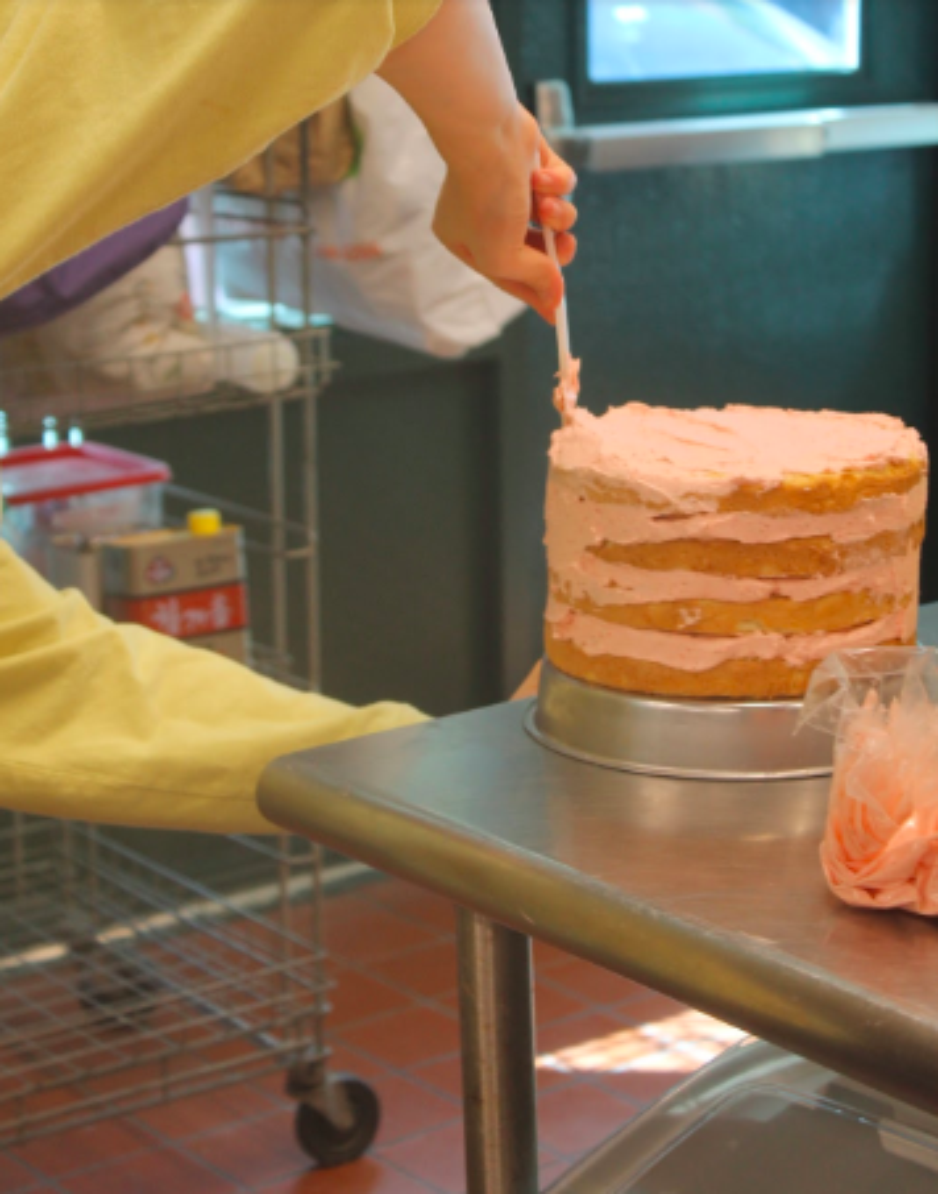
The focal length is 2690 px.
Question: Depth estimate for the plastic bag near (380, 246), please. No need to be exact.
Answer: 2.4 m

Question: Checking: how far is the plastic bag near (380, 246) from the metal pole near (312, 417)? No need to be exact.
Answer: 0.2 m

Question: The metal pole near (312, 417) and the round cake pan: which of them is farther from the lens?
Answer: The metal pole

